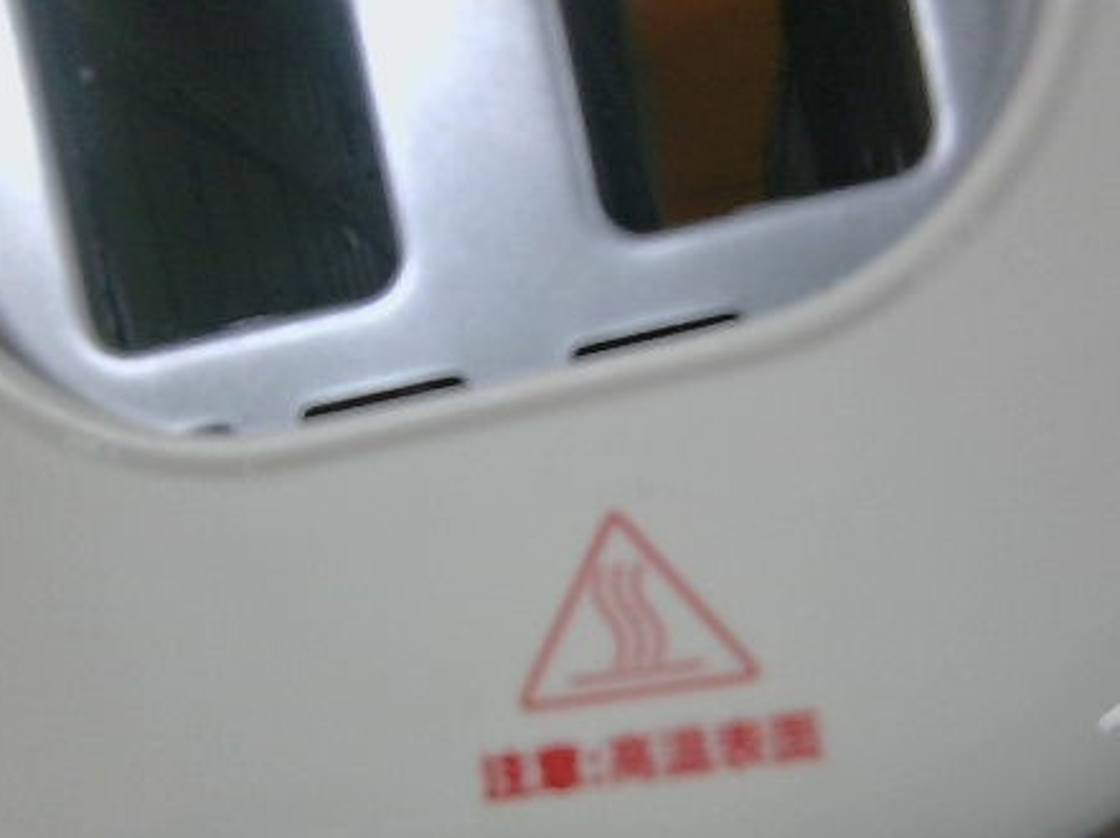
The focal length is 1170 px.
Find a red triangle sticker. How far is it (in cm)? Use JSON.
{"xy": [636, 631], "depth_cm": 8.8}
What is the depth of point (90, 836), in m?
0.09
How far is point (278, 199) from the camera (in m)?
0.11
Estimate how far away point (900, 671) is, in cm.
8.7
